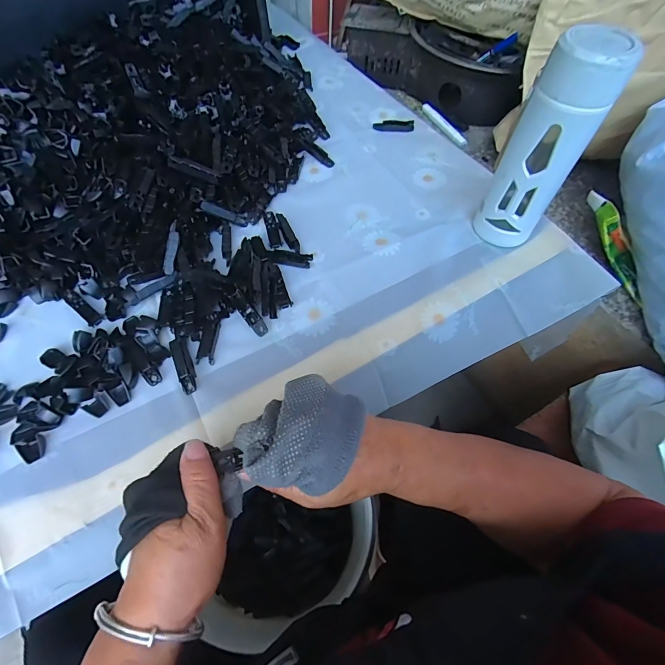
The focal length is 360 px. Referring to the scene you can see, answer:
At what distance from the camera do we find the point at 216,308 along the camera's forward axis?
40.6 cm

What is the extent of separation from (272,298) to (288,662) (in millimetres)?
355

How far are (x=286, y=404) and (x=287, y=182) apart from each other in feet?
1.229

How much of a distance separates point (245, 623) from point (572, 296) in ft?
2.025

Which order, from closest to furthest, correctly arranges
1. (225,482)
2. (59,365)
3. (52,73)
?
(225,482) < (59,365) < (52,73)

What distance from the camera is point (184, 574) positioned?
212 millimetres

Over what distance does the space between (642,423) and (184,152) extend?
0.646 m

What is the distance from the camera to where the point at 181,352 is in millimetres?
373

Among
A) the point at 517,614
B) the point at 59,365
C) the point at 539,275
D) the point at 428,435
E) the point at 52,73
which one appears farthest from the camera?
the point at 52,73

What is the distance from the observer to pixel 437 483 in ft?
0.883

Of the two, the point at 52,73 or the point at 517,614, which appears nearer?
the point at 517,614

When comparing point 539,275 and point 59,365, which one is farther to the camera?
point 539,275

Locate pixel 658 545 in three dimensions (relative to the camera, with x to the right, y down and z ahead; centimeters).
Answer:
(18.8, 12.3, 20.9)

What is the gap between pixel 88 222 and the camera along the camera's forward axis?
44.3cm

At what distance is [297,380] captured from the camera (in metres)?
0.286

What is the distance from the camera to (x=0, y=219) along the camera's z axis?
1.417ft

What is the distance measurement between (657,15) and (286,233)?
0.678 m

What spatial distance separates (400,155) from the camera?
1.822 feet

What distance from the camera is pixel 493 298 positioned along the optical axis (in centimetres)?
42.9

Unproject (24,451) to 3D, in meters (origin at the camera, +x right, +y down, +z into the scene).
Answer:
(-0.279, 0.107, 0.329)

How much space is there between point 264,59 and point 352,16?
0.934ft

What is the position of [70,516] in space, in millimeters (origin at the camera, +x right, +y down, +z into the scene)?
(-222, 156, 309)
